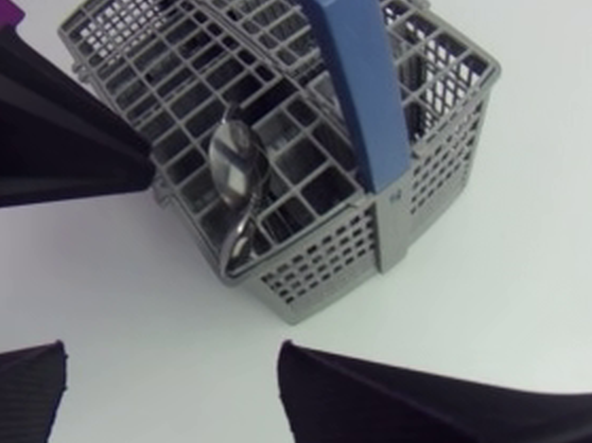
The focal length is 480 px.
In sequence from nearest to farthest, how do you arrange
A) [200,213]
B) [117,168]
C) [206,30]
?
[117,168], [200,213], [206,30]

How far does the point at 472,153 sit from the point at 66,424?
310 millimetres

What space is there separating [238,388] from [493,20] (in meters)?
0.329

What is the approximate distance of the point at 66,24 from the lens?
0.262 meters

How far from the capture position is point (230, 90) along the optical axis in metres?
0.211

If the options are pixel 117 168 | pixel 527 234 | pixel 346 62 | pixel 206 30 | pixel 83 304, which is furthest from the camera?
pixel 83 304

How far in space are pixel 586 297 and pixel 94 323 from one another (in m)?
0.328

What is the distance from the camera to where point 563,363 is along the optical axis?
245mm

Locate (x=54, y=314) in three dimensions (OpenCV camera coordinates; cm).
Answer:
(-17.8, 7.1, 32.3)

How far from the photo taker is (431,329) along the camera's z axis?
27.0cm

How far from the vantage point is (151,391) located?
0.944 ft

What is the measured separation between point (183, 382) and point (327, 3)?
250 mm

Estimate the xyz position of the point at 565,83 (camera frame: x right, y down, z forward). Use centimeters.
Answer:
(20.5, -9.8, 30.7)

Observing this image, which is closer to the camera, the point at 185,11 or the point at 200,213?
the point at 200,213

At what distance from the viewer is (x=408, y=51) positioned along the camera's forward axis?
195 mm

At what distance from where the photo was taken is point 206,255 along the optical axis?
0.185m

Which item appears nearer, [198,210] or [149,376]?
[198,210]

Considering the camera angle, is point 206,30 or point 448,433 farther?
point 206,30

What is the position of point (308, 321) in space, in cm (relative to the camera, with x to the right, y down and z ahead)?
(0.9, 5.9, 28.6)

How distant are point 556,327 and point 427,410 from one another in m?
0.243

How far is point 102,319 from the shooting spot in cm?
31.4

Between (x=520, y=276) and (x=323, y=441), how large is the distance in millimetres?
225

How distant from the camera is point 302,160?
0.637 ft
